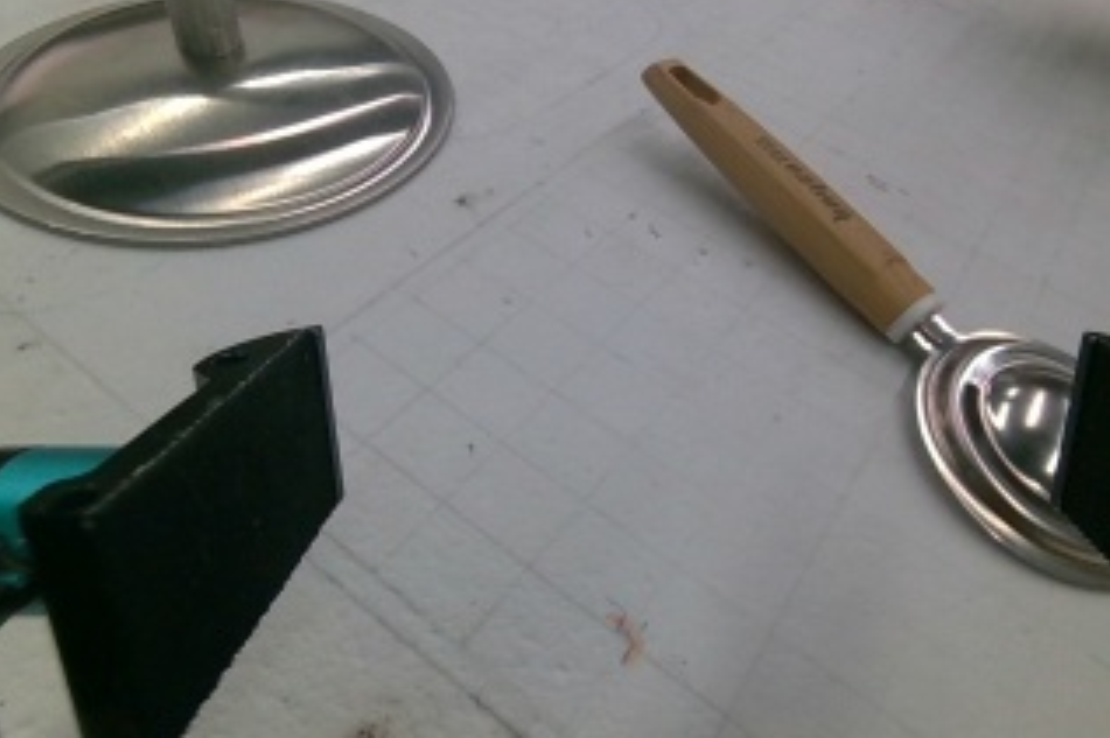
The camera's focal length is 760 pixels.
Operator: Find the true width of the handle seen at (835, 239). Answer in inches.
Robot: 0.8 inches.
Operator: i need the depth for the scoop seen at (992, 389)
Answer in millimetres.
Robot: 200 millimetres.
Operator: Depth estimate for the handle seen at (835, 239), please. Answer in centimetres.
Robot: 21.9 centimetres.
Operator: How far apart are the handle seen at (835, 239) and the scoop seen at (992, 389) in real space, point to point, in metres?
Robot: 0.059 metres.
